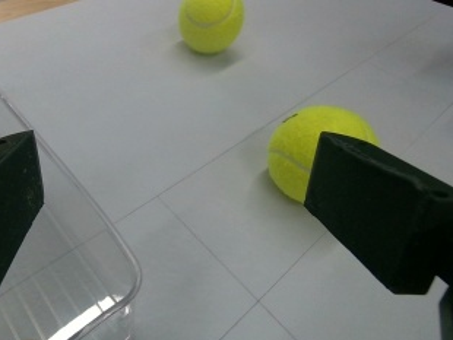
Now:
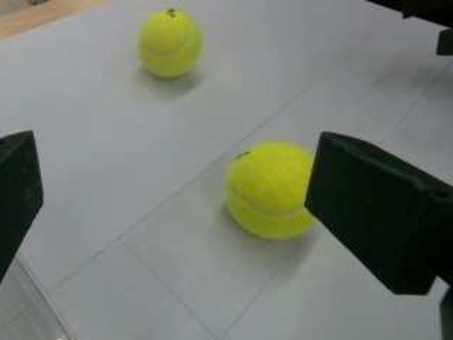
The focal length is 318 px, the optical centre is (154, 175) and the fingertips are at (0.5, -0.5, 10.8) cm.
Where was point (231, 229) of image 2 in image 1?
[271, 196]
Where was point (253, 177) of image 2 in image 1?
[302, 136]
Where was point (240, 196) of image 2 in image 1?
[286, 156]
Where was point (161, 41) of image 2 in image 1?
[204, 12]
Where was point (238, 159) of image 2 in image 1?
[285, 122]
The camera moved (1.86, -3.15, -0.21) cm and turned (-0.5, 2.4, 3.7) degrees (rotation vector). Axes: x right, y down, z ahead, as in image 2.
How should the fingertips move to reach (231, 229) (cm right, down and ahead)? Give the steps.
Same point in image 1: (271, 196)
Lens distortion: small
Corrected for the turn = (271, 196) rotated by (0.5, -2.4, -3.7) degrees = (257, 186)
Shift in y = 186 - 229 = -43 px
Pixels from centre = 186 - 175 = 11 px
Depth = (focal length * move down - pixels from centre * move ahead) / shift = (318 * (-3.15) - 11 * (-0.21)) / (-43) = (-1001.7 - (-2.31)) / (-43) = -999.39 / (-43) = 23.2 cm
Right of the camera = (x - centre x) * depth / focal length = (231 - 154) * 23.2 / 318 = 5.6 cm
Down from the camera = (y - centre y) * depth / focal length = (229 - 175) * 23.2 / 318 = 3.9 cm
Offset = (right, down, depth) - fingertips = (5.6, 3.9, 23.2) - (0.5, -0.5, 10.8) = (5.1, 4.4, 12.4) cm
Would closing now pinch that exact spot? no
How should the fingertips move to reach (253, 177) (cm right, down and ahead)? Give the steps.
Same point in image 1: (302, 136)
Lens distortion: small
Corrected for the turn = (302, 136) rotated by (0.5, -2.4, -3.7) degrees = (283, 125)
Shift in y = 125 - 177 = -52 px
Pixels from centre = 125 - 175 = -50 px
Depth = (focal length * move down - pixels from centre * move ahead) / shift = (318 * (-3.15) - (-50) * (-0.21)) / (-52) = (-1001.7 - 10.5) / (-52) = -1012.2 / (-52) = 19.5 cm
Right of the camera = (x - centre x) * depth / focal length = (253 - 154) * 19.5 / 318 = 6.1 cm
Down from the camera = (y - centre y) * depth / focal length = (177 - 175) * 19.5 / 318 = 0.1 cm
Offset = (right, down, depth) - fingertips = (6.1, 0.1, 19.5) - (0.5, -0.5, 10.8) = (5.6, 0.6, 8.7) cm
Would closing now pinch that exact spot? no
